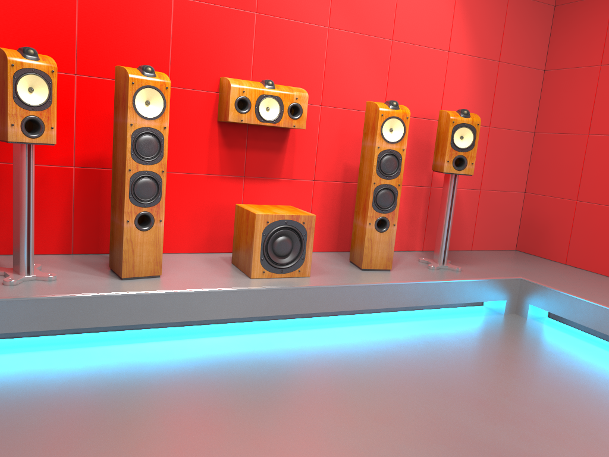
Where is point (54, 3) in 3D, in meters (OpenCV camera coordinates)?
(-1.31, -1.17, 2.76)

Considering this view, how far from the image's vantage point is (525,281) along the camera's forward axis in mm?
3465

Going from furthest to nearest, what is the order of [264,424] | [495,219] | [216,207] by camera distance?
1. [495,219]
2. [216,207]
3. [264,424]

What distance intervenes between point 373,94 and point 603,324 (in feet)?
6.65

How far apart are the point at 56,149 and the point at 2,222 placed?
483mm

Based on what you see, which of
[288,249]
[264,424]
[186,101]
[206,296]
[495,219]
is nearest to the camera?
[264,424]

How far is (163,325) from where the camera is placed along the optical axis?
272 centimetres

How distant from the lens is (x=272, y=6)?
3245 millimetres

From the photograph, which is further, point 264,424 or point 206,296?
point 206,296

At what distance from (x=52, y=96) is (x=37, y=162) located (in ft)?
2.05

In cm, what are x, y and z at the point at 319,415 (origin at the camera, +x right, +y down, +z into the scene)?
(6, 71, 199)

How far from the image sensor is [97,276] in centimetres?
264

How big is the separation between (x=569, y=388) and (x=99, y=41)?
117 inches

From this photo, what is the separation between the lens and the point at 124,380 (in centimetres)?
212

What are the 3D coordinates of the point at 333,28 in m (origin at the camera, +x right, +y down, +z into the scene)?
(0.19, -1.31, 3.45)

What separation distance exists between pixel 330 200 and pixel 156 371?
184 centimetres

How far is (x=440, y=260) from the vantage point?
3.56m

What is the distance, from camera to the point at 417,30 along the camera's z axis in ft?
12.2

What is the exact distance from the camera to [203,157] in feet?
10.6

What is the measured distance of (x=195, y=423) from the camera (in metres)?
1.86

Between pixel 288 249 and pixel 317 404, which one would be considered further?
pixel 288 249

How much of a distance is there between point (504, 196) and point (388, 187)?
162 cm

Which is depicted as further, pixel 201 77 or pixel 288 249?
pixel 201 77
